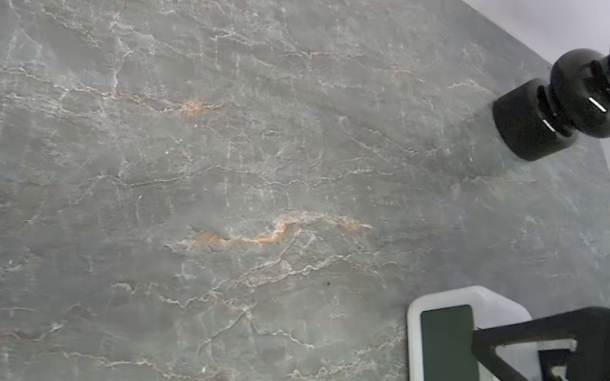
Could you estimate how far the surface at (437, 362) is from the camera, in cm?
33.7 centimeters
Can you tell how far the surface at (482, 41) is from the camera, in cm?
66.6 centimeters
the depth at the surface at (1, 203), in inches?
8.1 inches
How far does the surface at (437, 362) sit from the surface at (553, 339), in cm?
10.0 centimeters
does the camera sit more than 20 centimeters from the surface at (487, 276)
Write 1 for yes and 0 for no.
1
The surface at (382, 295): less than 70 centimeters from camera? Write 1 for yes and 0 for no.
1
